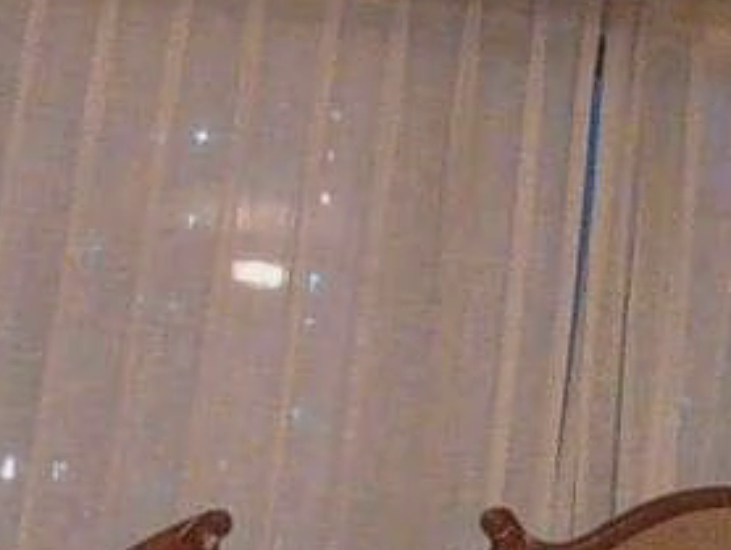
Guess how far the surface at (390, 93) is from the lens. (in centimetres) Answer: Approximately 285 cm.
From the camera, how far is the surface at (372, 482) (centimetres)? Answer: Approximately 267 cm.
distance from camera to the surface at (671, 322) (centimetres)? Answer: Approximately 288 cm.
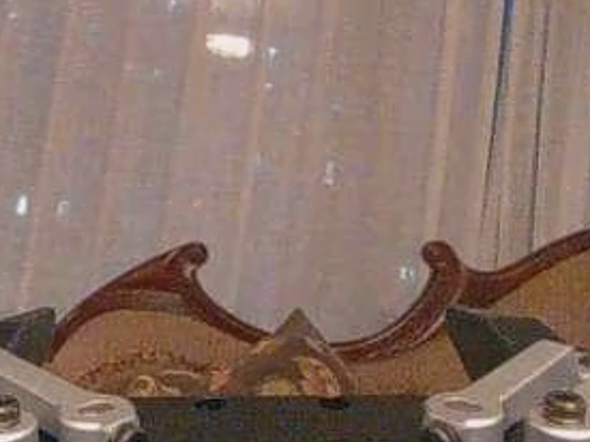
Guess how far the surface at (288, 136) is from the lens. (in centimetres) Answer: Approximately 258 cm.
From the camera, how far is the surface at (168, 123) (centimetres)? Answer: Approximately 254 cm.
distance from camera to the surface at (458, 170) (centimetres)? Answer: Approximately 265 cm.
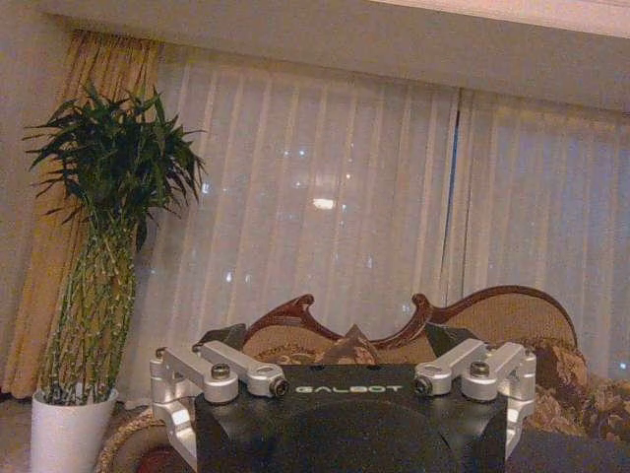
Guess how far the surface at (526, 304) is from the lens. (in centimetres) Answer: Approximately 193 cm.
From the camera, how far is the surface at (193, 62) (centimetres)? Answer: Approximately 265 cm.
distance from camera to the surface at (587, 183) (centimetres)? Answer: Approximately 269 cm.
